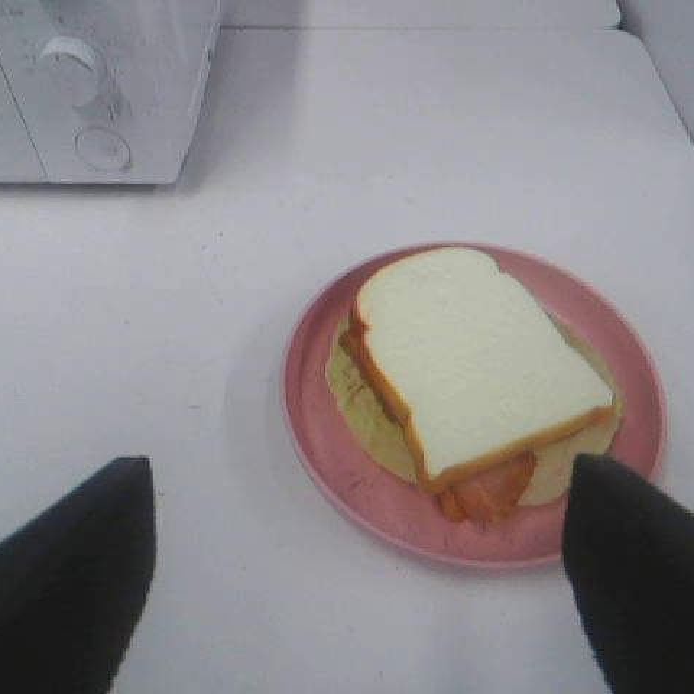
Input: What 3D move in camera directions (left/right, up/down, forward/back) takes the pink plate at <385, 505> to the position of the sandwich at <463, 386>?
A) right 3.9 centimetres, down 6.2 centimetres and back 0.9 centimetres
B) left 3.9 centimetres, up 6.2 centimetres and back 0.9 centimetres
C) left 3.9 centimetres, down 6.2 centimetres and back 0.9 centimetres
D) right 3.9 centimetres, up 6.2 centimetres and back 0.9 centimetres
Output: D) right 3.9 centimetres, up 6.2 centimetres and back 0.9 centimetres
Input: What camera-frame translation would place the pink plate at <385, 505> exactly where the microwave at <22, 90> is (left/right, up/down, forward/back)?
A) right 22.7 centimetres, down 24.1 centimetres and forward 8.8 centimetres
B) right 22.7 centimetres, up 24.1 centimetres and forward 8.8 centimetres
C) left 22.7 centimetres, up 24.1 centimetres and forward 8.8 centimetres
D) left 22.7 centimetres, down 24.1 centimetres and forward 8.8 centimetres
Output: C) left 22.7 centimetres, up 24.1 centimetres and forward 8.8 centimetres
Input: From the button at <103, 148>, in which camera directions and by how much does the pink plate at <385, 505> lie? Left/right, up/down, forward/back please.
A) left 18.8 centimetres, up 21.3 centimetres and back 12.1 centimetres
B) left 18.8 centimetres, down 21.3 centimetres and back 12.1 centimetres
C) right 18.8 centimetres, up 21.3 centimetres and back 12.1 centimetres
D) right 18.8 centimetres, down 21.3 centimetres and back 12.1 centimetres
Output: D) right 18.8 centimetres, down 21.3 centimetres and back 12.1 centimetres
